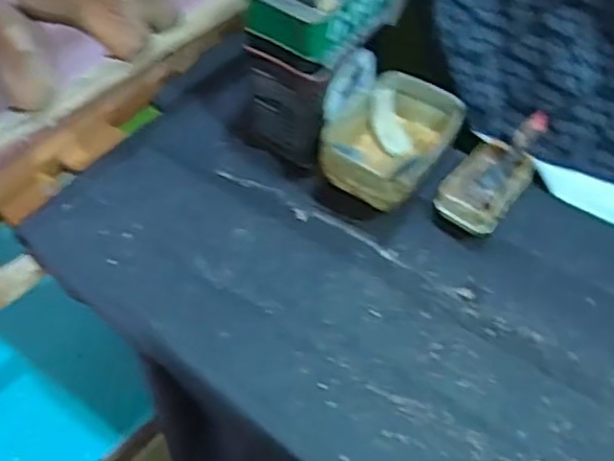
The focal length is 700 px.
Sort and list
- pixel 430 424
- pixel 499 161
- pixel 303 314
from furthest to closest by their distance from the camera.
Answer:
1. pixel 499 161
2. pixel 303 314
3. pixel 430 424

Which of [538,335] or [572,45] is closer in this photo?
[538,335]

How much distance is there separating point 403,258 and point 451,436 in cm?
23.8

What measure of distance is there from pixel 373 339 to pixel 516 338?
0.164 metres

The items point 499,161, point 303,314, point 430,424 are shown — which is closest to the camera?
point 430,424

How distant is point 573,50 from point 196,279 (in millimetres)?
571

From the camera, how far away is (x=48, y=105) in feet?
2.384

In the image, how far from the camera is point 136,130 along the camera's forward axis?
968 millimetres

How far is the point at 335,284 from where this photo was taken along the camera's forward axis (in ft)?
2.635

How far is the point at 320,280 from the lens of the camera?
2.651 ft

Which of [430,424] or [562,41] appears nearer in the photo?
[430,424]

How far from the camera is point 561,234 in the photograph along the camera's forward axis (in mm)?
841

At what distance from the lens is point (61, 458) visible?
3.058 ft

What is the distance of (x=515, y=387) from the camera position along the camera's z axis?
72.1cm

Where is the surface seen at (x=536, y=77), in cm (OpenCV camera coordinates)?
(31.0, -20.8, 96.3)

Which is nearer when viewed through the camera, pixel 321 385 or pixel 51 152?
pixel 321 385

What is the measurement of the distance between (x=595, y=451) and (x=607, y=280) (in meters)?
0.213

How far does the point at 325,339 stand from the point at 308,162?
0.802 ft

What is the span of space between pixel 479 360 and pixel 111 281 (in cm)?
42.0

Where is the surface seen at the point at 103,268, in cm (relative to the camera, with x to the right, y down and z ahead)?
(-24.2, 4.5, 81.3)

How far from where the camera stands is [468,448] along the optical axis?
2.225ft

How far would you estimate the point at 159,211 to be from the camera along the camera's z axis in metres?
0.861

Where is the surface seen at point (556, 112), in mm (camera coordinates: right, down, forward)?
(341, -162, 973)
